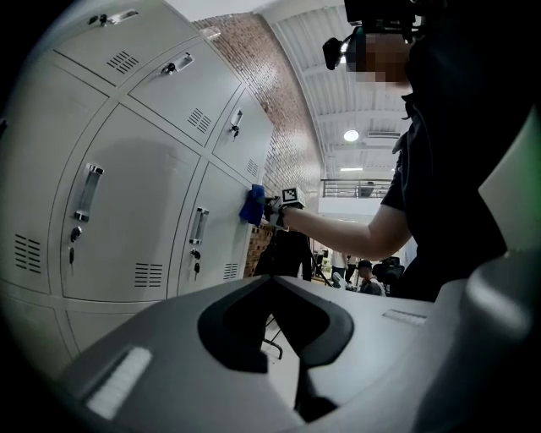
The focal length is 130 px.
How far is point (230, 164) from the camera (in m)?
0.446
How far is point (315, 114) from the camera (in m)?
3.684
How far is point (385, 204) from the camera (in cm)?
29.9
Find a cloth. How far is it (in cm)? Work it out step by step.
Location: (252, 205)
Opposite edges: (248, 223), (261, 186)
Span in pixels = sqrt((261 - 248)^2 + (223 - 186)^2) = 39 px
True span: about 16.7 cm
Distance = focal length * true span / span in pixels = 130 * 16.7 / 39 = 55.7 cm
